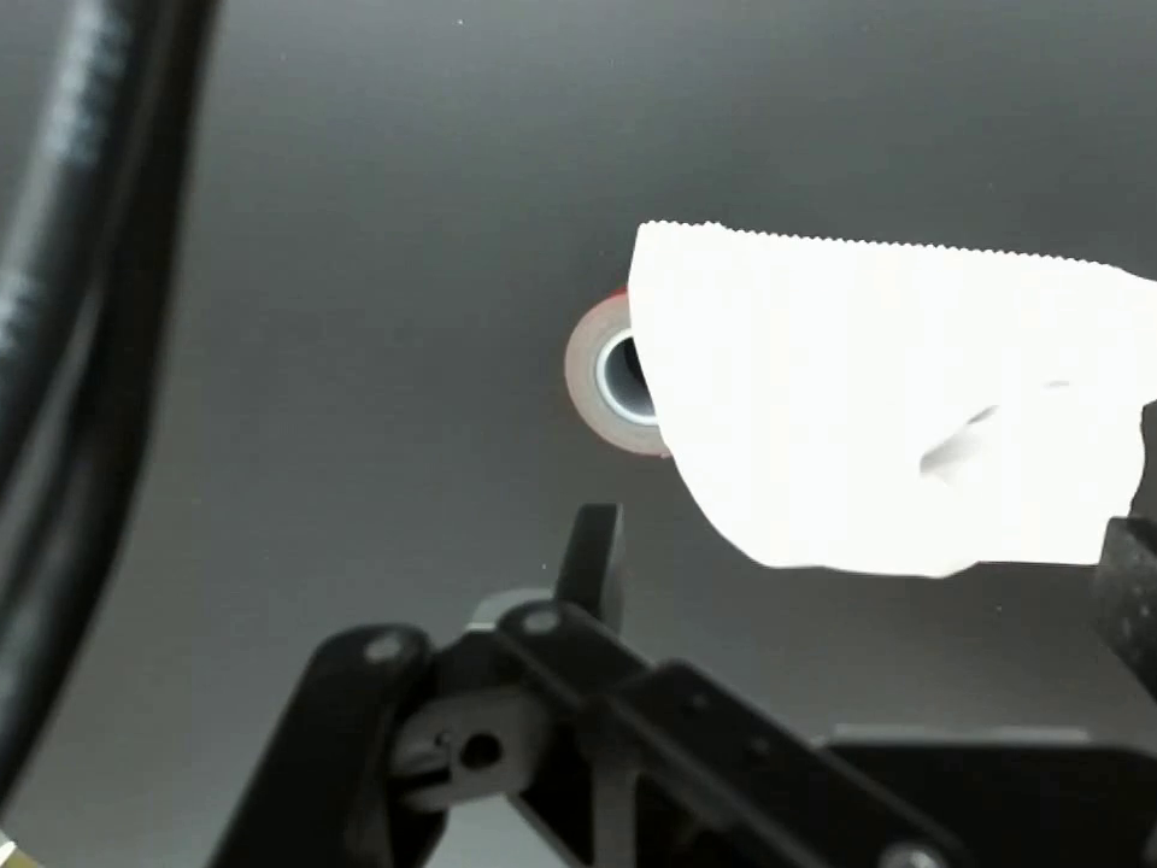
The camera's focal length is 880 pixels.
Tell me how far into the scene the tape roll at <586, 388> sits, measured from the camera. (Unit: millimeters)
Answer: Looks like 278 millimeters.
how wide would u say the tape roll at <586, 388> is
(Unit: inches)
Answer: 0.9 inches, roughly.
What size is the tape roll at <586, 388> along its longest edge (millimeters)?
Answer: Estimated 46 millimeters.
